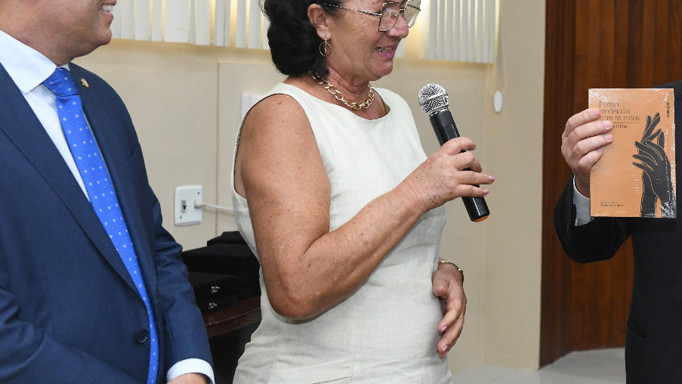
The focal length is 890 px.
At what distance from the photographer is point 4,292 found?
53.3 inches

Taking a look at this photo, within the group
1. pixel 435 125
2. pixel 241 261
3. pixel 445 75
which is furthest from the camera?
pixel 445 75

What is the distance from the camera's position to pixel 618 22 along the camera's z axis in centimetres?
563

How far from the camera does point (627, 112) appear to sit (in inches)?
65.3

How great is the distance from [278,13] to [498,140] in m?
3.71

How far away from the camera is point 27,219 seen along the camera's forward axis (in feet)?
4.66

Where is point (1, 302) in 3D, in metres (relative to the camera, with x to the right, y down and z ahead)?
(-0.48, 0.15, 1.34)

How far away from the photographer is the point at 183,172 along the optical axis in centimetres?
352

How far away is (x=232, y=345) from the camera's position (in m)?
3.04

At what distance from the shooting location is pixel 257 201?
1.70 meters

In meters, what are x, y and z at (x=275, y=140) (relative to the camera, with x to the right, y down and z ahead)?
(-0.12, -0.10, 1.71)

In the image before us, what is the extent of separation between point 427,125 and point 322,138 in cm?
314

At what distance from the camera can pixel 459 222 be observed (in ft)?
17.0

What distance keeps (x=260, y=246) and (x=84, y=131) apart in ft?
1.23

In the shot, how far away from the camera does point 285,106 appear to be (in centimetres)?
175

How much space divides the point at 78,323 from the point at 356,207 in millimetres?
556

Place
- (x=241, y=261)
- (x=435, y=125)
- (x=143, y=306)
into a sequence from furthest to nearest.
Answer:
(x=241, y=261)
(x=435, y=125)
(x=143, y=306)

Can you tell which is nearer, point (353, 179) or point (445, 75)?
point (353, 179)

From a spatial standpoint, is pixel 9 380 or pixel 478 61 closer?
pixel 9 380

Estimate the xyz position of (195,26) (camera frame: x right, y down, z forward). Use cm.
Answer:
(-55, -63, 346)

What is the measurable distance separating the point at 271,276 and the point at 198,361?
20 centimetres

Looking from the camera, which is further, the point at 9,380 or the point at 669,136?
the point at 669,136

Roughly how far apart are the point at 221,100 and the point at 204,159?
249 millimetres
